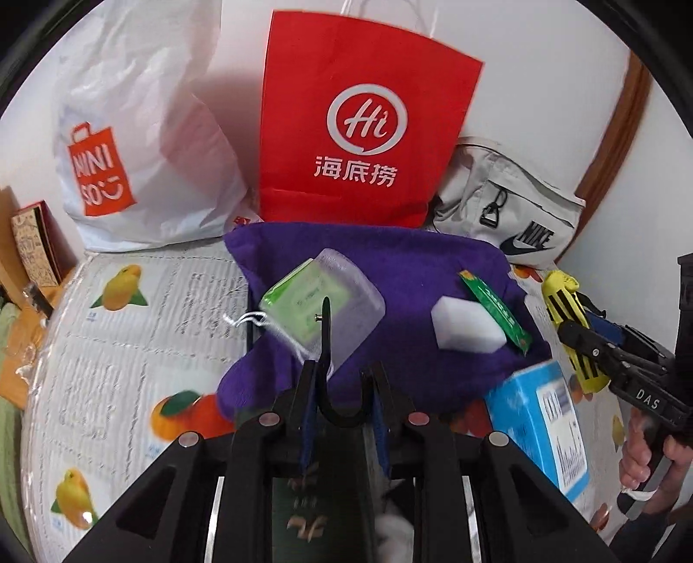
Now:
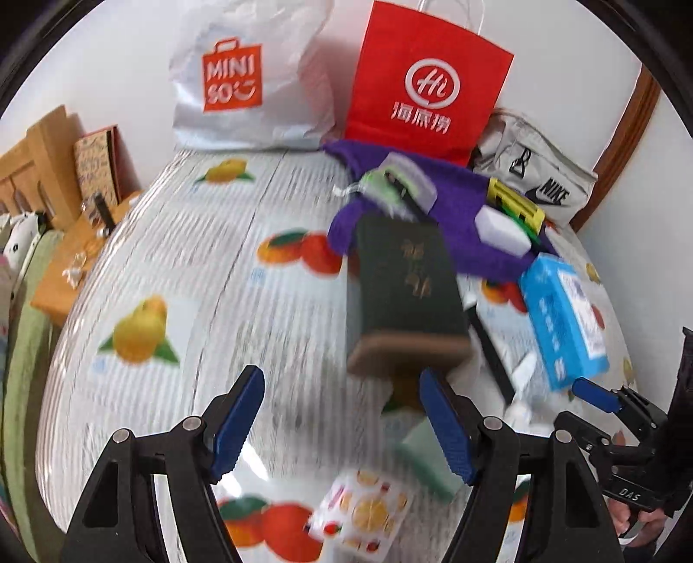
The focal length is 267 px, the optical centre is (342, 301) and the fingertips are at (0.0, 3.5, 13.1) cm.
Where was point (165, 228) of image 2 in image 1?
[69, 380]
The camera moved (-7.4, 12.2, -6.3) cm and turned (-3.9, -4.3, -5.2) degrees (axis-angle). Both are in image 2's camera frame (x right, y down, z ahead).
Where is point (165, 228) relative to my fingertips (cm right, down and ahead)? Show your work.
Match in image 1: (69, 380)
Lens distortion: too large to triangulate
Estimated depth: about 23.7 cm
Right of the camera: about -19.4 cm
Down from the camera: about -7.9 cm
Offset = (right, down, depth) - fingertips = (-19.4, -7.9, 23.7) - (0.0, 3.5, 13.1) = (-19.4, -11.4, 10.6) cm
Would closing now pinch that exact spot? no
